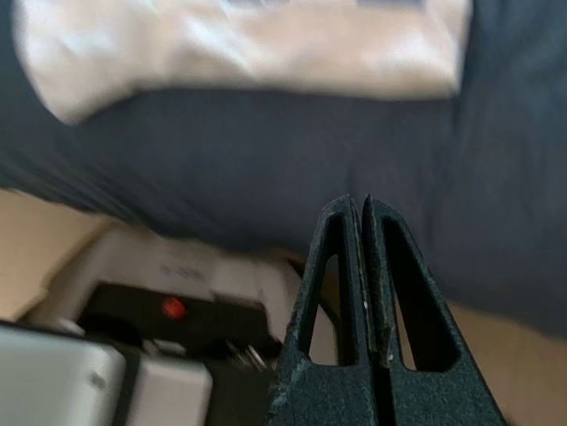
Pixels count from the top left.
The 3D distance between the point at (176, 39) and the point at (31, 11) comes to 15 cm.
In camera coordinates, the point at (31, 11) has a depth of 41 cm.
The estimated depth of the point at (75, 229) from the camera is 110 cm.
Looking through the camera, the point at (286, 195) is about 38 cm away.
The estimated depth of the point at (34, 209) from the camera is 115 cm.
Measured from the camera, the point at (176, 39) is 35 cm away.
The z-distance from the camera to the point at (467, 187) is 33 cm.
